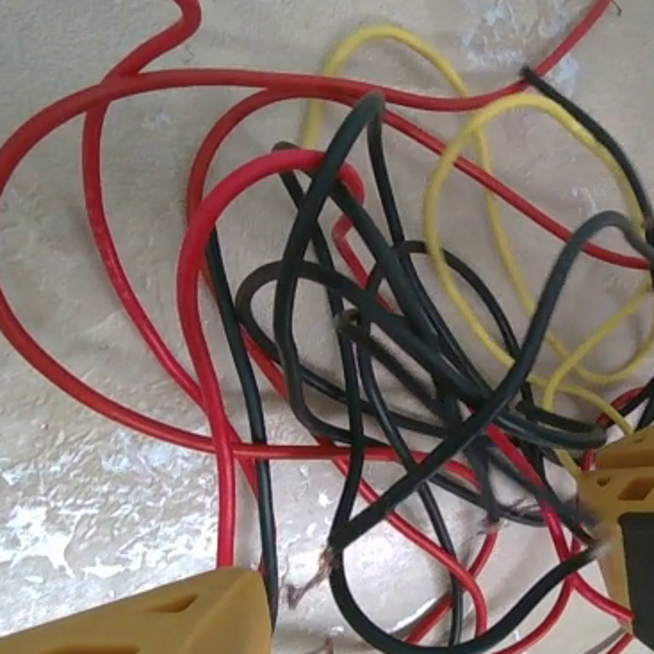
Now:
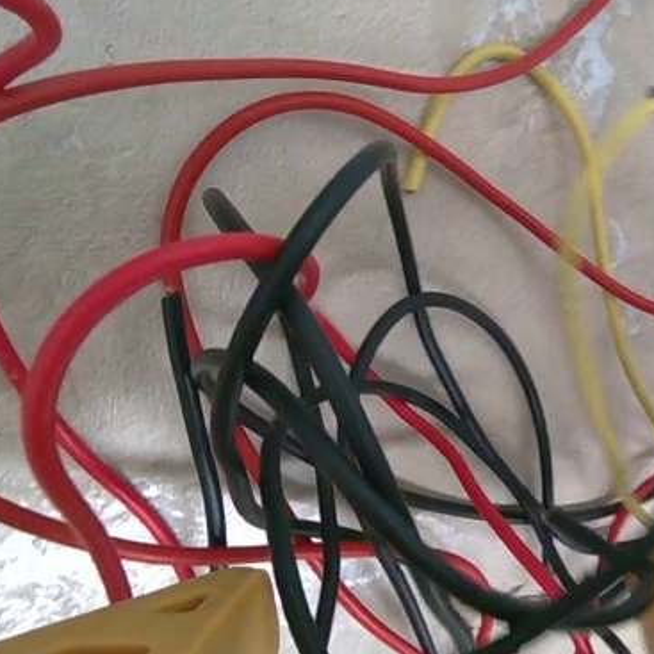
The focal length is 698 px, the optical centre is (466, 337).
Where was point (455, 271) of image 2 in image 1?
[456, 228]
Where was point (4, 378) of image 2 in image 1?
[115, 299]
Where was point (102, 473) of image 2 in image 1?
[185, 380]
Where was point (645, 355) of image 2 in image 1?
[619, 305]
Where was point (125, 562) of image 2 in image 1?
[201, 458]
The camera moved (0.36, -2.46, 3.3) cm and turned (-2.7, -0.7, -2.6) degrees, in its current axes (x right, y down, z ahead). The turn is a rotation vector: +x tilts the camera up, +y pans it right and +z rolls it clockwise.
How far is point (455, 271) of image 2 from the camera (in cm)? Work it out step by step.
Match in image 1: (456, 228)
Lens distortion: small
Without the rotation = (456, 228) rotated by (2.7, 0.7, 2.6) degrees = (470, 194)
Parallax in y = 194 - 271 = -77 px
Pixels from centre = 194 - 337 = -143 px
Depth = (focal length * move down - pixels from centre * move ahead) / parallax = (698 * (-2.46) - (-143) * 3.3) / (-77) = (-1717.08 - (-471.9)) / (-77) = -1245.18 / (-77) = 16.2 cm
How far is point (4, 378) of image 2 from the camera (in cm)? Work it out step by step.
Match in image 1: (115, 299)
Lens distortion: too large to triangulate
Estimated depth ≈ 11.3 cm
